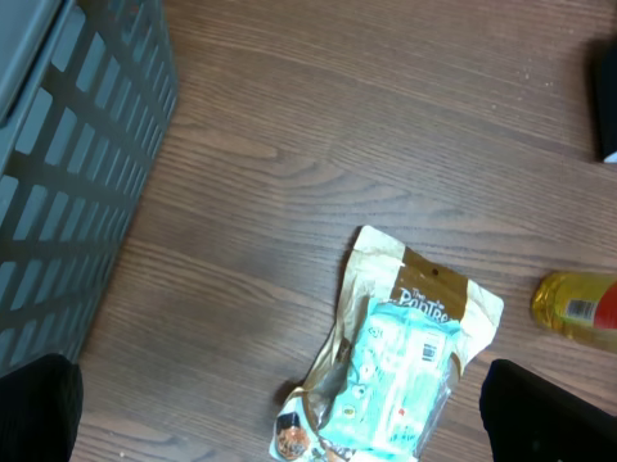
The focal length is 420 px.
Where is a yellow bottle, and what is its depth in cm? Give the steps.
Location: (613, 312)
Opposite edges: (606, 350), (613, 276)
Span in the image = √((613 - 606)² + (350 - 276)²) = 74 px
Physical span ≈ 6.0 cm
Depth = focal length · physical span / span in the image = 420 · 6.0 / 74 = 34.1 cm
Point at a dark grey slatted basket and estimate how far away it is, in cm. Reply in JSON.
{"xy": [62, 184], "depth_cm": 21.5}
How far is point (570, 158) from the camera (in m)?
0.40
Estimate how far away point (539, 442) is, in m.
0.08
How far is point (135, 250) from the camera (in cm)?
39.3
